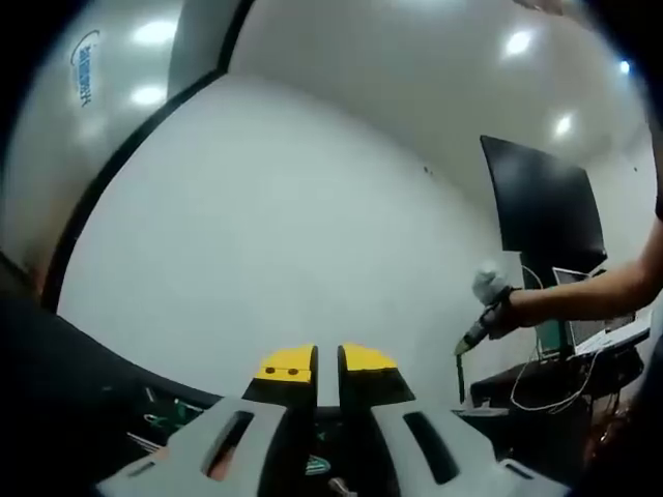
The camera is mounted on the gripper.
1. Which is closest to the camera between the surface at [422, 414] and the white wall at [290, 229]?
The surface at [422, 414]
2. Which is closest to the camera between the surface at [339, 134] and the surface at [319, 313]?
The surface at [319, 313]
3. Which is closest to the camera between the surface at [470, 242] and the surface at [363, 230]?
The surface at [363, 230]
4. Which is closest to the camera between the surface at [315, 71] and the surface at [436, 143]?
The surface at [315, 71]
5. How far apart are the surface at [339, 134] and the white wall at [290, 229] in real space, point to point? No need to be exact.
About 0.76 meters
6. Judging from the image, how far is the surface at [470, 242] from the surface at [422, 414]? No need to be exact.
About 1.73 meters
